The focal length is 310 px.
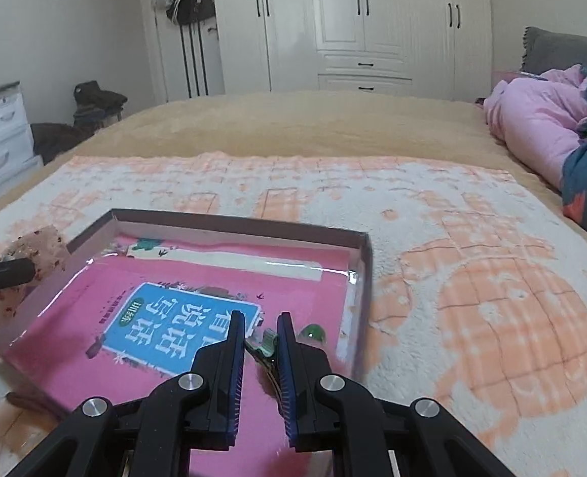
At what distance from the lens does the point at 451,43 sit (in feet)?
6.505

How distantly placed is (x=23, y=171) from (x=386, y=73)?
262.1 cm

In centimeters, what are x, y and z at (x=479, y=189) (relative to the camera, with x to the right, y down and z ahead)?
(31.6, -8.2, 45.5)

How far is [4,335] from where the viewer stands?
0.186m

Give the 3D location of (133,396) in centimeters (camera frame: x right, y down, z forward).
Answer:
(-10.9, 11.1, 17.7)

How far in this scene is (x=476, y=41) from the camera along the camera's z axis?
1.920 m

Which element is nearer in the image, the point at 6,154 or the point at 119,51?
the point at 6,154

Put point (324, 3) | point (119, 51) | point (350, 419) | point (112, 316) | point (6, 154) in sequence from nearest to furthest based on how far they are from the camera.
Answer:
point (350, 419)
point (112, 316)
point (6, 154)
point (324, 3)
point (119, 51)

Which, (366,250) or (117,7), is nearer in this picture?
(366,250)

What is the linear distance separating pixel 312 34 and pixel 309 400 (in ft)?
8.720

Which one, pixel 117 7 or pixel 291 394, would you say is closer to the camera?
pixel 291 394

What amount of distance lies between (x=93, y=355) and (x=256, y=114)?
3.018 ft

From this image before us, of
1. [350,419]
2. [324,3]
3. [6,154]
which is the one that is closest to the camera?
[350,419]

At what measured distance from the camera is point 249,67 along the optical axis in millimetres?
2306

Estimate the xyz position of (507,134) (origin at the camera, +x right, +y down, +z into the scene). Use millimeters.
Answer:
(570, -272, 642)

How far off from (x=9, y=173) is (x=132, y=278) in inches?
58.14

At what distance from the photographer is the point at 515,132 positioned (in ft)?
1.946

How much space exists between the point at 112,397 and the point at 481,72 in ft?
9.956

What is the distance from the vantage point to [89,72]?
74.49 inches

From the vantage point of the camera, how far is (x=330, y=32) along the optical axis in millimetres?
2101

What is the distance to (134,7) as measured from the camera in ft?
7.351

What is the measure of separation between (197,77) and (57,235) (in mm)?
3240

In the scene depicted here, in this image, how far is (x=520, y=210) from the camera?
396mm
